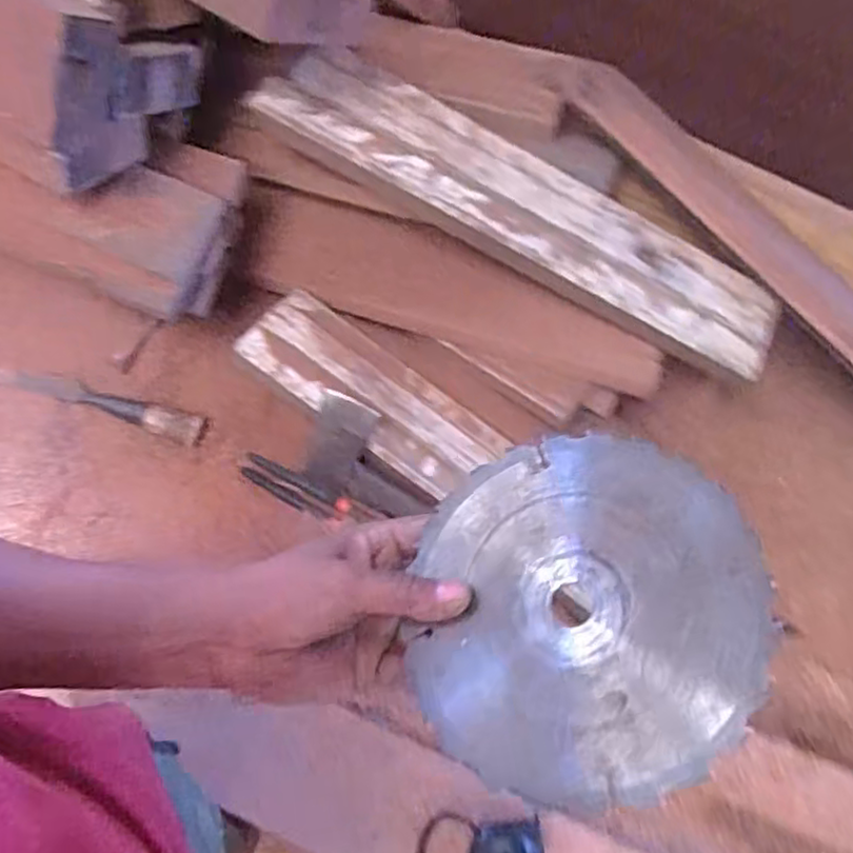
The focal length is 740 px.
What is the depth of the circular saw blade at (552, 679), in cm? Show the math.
Edges: (585, 433), (585, 815)
Physical size ≈ 17.5 cm
Size in the image = 815 - 433 = 382 px
Depth = focal length · physical size / size in the image = 740 · 17.5 / 382 = 33.9 cm
